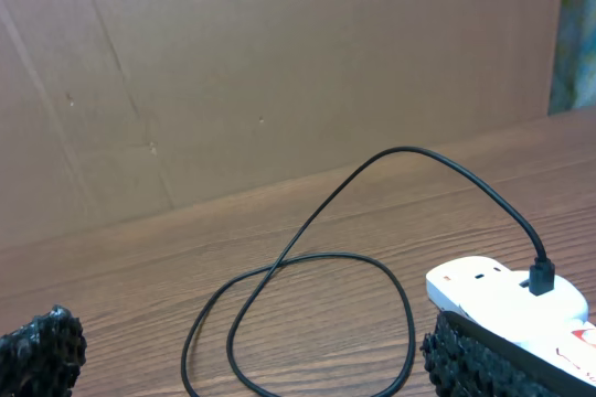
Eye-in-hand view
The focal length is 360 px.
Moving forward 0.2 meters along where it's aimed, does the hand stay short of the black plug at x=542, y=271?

No.

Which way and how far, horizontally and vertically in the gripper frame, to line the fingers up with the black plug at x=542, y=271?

Right: 0.178 meters, down: 0.065 meters.

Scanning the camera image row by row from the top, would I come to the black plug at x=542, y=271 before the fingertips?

Yes.

